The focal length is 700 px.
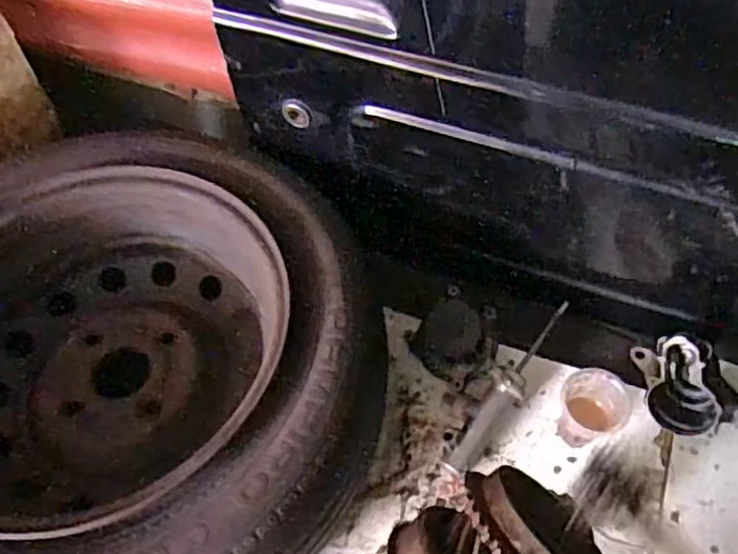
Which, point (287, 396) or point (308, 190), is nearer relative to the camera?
point (287, 396)

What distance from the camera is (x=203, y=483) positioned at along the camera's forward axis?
582 mm

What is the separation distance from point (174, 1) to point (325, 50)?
24.2 cm

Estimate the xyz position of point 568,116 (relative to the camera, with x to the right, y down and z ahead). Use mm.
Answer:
(178, -144, 613)

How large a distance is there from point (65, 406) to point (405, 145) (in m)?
0.438

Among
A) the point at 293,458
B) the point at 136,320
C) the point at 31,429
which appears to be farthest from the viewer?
the point at 136,320

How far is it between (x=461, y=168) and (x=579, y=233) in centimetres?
14.7

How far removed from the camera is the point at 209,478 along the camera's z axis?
0.583 m

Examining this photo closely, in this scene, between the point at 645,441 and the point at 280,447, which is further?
the point at 645,441

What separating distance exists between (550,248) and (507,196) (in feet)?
0.245

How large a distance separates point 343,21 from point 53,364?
1.512 feet

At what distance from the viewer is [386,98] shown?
2.239 feet

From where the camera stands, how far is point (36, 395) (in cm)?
73.2

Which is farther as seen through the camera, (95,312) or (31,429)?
(95,312)

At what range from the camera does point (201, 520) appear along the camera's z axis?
1.858 feet

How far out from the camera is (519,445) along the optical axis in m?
0.756

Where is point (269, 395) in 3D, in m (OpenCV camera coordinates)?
(-0.087, 0.104, 0.619)

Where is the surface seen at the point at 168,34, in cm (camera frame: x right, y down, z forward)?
(-23.7, -28.7, 84.2)

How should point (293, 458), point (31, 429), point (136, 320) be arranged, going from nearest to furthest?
1. point (293, 458)
2. point (31, 429)
3. point (136, 320)

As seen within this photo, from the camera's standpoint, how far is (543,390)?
2.601 ft

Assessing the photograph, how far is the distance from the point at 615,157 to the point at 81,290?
1.950 ft

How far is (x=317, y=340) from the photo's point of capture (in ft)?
2.107

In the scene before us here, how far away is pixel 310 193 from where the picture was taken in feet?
2.594
